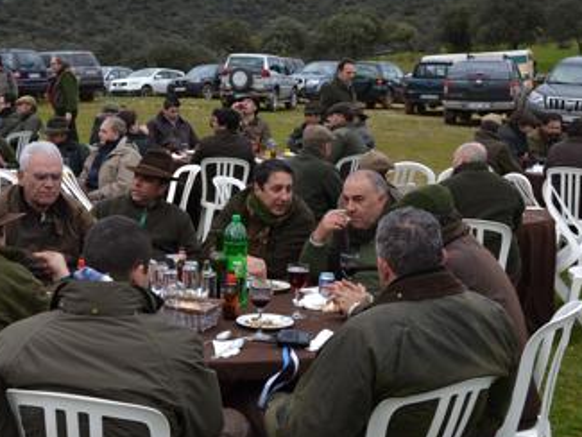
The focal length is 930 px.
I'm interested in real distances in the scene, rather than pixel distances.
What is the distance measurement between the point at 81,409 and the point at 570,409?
3.71 meters

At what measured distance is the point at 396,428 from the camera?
2.98 metres

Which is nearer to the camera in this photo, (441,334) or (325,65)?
(441,334)

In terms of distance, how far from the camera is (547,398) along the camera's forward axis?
3985mm

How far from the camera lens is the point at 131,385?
8.73 feet

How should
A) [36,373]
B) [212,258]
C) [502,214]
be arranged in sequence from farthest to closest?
[502,214]
[212,258]
[36,373]

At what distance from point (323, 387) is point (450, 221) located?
1.38m

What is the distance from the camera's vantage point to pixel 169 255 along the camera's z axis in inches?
200

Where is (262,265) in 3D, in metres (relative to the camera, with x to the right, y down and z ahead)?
(-0.14, 0.23, 4.53)

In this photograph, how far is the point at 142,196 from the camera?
5.22 metres

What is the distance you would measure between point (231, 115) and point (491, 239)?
11.1ft

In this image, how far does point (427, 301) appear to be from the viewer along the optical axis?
301cm

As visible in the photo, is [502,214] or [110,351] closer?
[110,351]

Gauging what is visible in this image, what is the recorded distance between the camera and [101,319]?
2.70m

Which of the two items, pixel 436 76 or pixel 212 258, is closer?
pixel 212 258

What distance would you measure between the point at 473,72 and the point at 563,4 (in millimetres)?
30640

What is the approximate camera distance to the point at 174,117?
34.2 feet

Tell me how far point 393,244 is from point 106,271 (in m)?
0.95

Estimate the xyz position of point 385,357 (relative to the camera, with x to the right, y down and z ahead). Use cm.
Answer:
(28, 42, 286)

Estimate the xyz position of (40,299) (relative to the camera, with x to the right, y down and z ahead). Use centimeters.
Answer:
(-91, 30, 330)

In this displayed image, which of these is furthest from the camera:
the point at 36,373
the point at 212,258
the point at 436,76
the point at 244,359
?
the point at 436,76

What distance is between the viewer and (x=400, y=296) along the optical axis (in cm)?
303

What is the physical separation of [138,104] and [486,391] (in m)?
24.1
